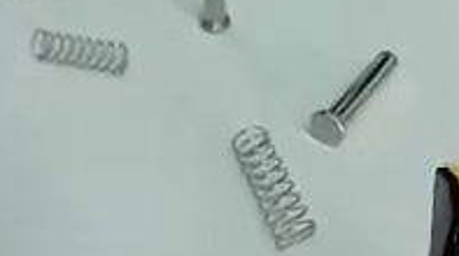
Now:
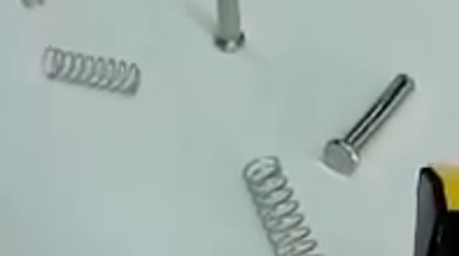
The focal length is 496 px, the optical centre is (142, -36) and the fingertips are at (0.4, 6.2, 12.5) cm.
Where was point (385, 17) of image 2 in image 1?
[368, 2]
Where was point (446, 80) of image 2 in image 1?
[428, 58]
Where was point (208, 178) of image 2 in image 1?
[195, 153]
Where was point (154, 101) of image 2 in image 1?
[142, 80]
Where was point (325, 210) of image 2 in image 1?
[313, 179]
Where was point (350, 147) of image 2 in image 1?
[337, 118]
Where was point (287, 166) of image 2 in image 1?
[275, 136]
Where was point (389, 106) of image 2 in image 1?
[373, 79]
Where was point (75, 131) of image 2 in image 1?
[62, 111]
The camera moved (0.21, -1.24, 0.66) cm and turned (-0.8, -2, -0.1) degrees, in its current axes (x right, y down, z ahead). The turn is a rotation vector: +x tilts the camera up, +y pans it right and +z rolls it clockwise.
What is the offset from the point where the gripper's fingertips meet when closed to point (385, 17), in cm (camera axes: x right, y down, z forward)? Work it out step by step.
Same point in image 1: (368, 2)
Lens distortion: too large to triangulate
Depth ≈ 25.5 cm
Right of the camera ≈ 13.7 cm
Down from the camera ≈ 3.0 cm
From the fingertips = (right, down, depth) - fingertips = (13.7, 3.0, 25.5) - (0.4, 6.2, 12.5) = (13.3, -3.2, 13.0) cm
Is that point where the fingertips would close? no
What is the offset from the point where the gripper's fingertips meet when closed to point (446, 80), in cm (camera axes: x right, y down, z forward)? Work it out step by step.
Same point in image 1: (428, 58)
Lens distortion: too large to triangulate
Depth ≈ 20.5 cm
Right of the camera ≈ 14.9 cm
Down from the camera ≈ 5.7 cm
From the fingertips = (right, down, depth) - fingertips = (14.9, 5.7, 20.5) - (0.4, 6.2, 12.5) = (14.5, -0.5, 8.0) cm
Is that point where the fingertips would close? no
